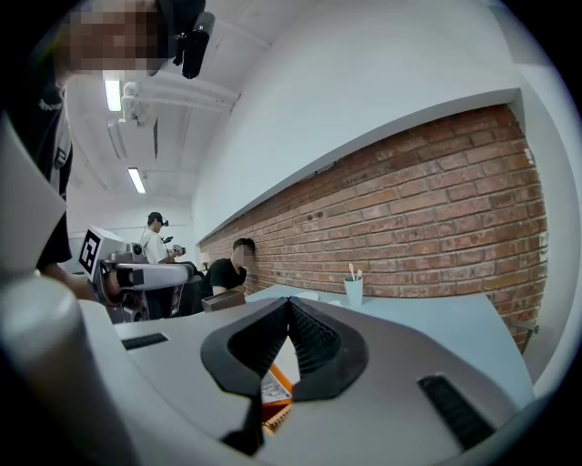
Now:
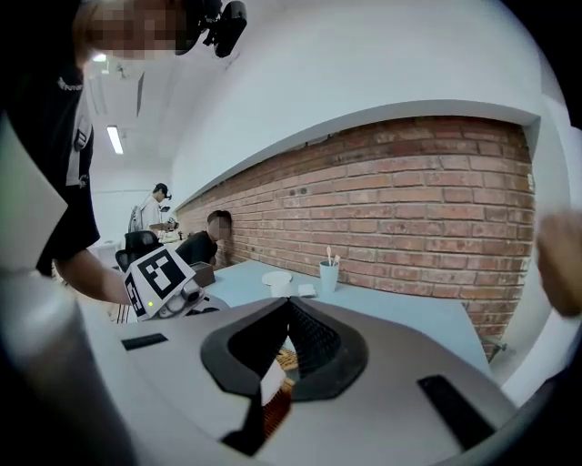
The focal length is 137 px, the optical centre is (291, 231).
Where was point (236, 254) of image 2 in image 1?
[263, 280]
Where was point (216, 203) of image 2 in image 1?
[240, 233]
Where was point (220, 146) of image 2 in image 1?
[238, 183]
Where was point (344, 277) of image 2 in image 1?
[369, 290]
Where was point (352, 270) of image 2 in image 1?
[376, 282]
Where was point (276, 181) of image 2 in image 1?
[294, 209]
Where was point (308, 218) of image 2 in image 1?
[328, 239]
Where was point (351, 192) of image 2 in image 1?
[363, 210]
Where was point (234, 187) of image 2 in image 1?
[255, 218]
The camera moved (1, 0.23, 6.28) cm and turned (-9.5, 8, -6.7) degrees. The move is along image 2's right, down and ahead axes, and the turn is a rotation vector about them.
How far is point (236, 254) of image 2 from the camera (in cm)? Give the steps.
In image 1: (263, 280)
Lens distortion: small
Without the rotation = (263, 280) rotated by (9.5, -8, 6.7) degrees = (240, 252)
Parallax in x = 240 − 236 = 4 px, too small to triangulate
Depth by eye ≈ 117.3 cm
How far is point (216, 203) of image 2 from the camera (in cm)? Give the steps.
In image 1: (240, 233)
Lens distortion: small
Without the rotation = (240, 233) rotated by (9.5, -8, 6.7) degrees = (217, 202)
Parallax in x = 217 − 216 = 1 px, too small to triangulate
Depth by eye ≈ 134.0 cm
